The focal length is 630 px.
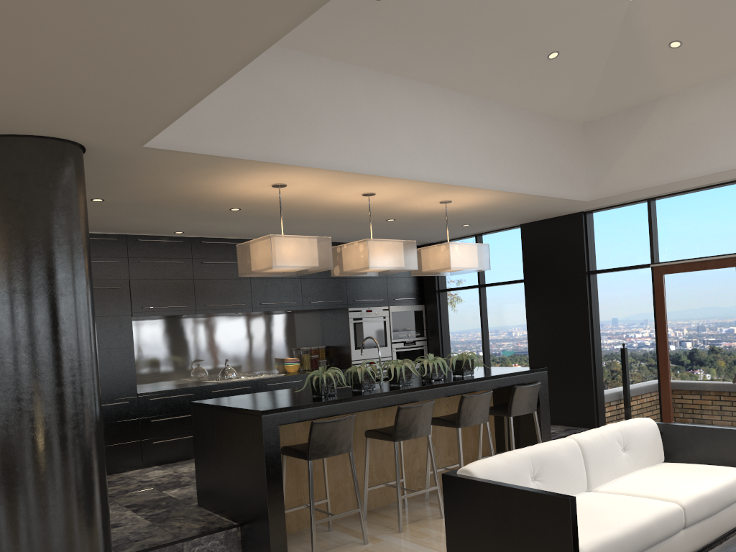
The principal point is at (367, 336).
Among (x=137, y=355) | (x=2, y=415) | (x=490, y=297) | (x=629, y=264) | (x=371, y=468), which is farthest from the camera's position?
(x=490, y=297)

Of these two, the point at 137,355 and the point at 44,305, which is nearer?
the point at 44,305

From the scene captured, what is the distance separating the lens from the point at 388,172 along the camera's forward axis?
4967mm

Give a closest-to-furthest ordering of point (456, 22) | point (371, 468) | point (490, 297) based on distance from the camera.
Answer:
point (456, 22)
point (371, 468)
point (490, 297)

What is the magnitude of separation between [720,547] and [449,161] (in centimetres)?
361

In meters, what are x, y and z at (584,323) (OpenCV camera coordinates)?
(2.51, -0.16, 7.35)

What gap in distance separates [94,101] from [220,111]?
1.17 metres

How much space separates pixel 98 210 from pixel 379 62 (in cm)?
271

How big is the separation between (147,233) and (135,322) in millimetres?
1175

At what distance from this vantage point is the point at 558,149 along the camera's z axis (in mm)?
6369

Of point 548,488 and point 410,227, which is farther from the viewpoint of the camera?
point 410,227

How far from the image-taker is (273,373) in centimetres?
805

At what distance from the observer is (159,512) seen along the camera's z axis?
5.03m

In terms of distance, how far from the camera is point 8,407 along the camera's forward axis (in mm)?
3429

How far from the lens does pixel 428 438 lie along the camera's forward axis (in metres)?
5.09

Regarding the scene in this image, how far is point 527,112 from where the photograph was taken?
6.08 meters

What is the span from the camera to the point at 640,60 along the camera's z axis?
18.1 ft

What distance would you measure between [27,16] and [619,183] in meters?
5.59

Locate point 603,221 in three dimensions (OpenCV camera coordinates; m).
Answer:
(2.67, -1.31, 7.20)

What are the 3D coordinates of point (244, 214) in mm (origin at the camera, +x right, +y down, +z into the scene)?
(-1195, -1178, 6114)

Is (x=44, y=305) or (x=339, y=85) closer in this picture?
(x=44, y=305)

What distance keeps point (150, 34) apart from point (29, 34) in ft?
1.42

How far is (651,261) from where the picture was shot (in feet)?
22.1
